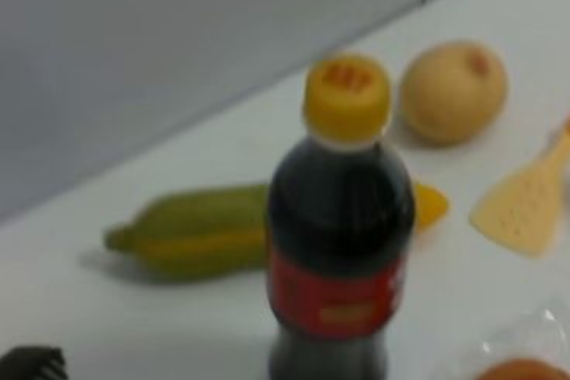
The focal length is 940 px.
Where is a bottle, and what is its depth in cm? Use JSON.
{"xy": [341, 202], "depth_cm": 34.1}
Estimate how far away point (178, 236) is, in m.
0.481
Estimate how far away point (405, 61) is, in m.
0.628
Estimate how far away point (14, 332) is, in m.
0.468
